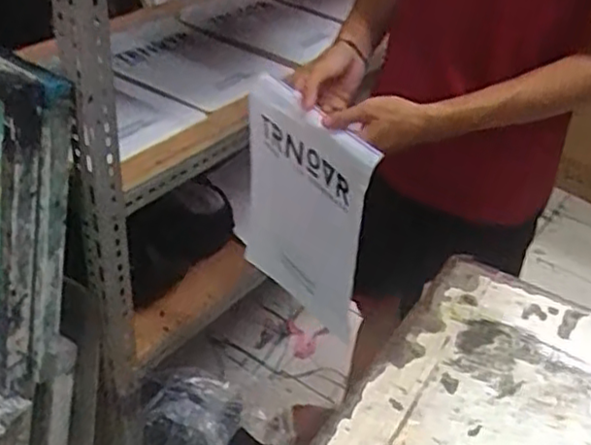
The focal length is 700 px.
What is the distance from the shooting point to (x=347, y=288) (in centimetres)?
96.0

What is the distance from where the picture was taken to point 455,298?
0.821 meters

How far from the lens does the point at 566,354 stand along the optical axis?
77.9 cm

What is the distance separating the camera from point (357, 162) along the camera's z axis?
2.671ft

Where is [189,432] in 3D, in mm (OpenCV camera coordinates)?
(-199, 394, 1327)

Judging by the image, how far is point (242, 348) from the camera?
69.34 inches

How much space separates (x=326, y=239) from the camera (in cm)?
93.3

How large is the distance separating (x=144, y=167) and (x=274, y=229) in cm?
22.5

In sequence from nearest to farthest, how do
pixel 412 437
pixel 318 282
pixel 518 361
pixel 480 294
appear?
1. pixel 412 437
2. pixel 518 361
3. pixel 480 294
4. pixel 318 282

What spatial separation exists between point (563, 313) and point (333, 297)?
31.1 centimetres

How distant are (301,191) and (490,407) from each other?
36.9 cm

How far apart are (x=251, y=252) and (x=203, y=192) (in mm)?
363

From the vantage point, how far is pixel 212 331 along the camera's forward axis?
1.790 meters

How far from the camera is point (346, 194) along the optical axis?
852 mm

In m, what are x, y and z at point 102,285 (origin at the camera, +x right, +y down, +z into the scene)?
(-0.306, 0.099, 1.113)

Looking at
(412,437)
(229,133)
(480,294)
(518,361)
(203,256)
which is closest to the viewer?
(412,437)

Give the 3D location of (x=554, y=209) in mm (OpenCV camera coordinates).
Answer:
(867, -44, 2319)

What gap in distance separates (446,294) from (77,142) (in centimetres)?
53.8

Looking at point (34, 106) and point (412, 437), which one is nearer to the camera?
point (412, 437)

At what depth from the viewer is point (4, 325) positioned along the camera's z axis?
1029mm

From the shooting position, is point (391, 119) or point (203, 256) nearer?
point (391, 119)

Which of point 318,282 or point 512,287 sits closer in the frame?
point 512,287

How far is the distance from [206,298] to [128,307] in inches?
9.04
